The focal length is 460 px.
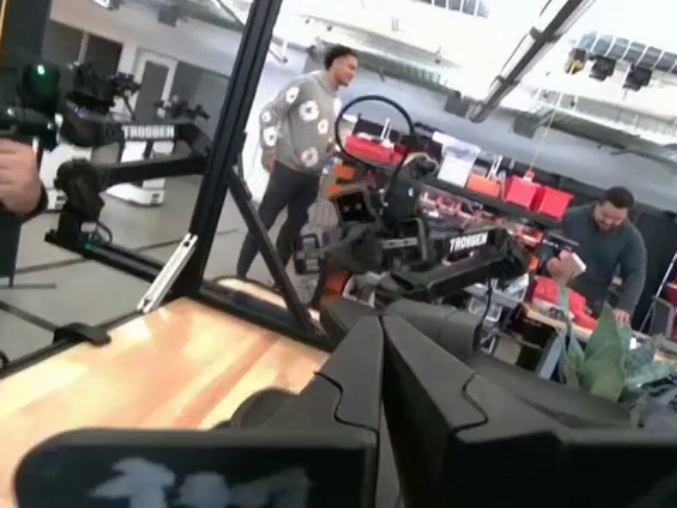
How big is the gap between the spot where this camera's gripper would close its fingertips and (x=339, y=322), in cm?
27.3

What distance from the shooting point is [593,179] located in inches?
149.72

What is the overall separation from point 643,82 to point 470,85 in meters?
1.270

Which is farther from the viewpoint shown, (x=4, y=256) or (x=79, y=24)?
(x=79, y=24)

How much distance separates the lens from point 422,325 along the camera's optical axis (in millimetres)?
355

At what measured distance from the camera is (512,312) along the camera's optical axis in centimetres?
205.4

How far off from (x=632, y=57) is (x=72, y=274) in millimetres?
3881

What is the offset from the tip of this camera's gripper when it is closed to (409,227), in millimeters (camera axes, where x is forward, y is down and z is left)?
(474, -52, -81)

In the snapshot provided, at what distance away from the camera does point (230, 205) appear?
801mm

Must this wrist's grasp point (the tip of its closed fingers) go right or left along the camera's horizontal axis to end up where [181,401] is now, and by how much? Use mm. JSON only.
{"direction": "left", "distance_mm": 180}

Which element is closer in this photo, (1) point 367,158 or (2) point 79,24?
(1) point 367,158

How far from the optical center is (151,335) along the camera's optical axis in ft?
1.993

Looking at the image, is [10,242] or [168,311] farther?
[10,242]

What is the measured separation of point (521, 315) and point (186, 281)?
1.769 m

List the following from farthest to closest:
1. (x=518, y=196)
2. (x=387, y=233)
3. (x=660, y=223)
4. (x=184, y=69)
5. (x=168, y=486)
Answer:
(x=184, y=69)
(x=660, y=223)
(x=518, y=196)
(x=387, y=233)
(x=168, y=486)

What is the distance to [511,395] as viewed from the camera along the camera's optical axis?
0.067 metres

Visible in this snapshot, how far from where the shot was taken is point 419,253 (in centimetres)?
55.7

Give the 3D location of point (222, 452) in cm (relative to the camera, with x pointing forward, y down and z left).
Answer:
(3.4, 1.5, 0.9)

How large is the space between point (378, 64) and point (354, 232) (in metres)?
3.902

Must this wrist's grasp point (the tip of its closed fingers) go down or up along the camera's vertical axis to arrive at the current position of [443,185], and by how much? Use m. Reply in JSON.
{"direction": "up", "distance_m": 0.330}

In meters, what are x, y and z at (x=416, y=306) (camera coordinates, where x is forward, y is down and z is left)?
(0.381, 0.044, -0.065)

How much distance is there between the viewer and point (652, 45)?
299.1 cm

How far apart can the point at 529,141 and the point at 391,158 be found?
6.707ft

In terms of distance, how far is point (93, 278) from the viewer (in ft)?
9.100

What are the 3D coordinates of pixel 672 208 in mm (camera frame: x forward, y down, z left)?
(3682, -370, -2696)

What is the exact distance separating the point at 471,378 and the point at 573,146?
433.6 centimetres

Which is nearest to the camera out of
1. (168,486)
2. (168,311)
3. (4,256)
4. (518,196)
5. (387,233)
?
(168,486)
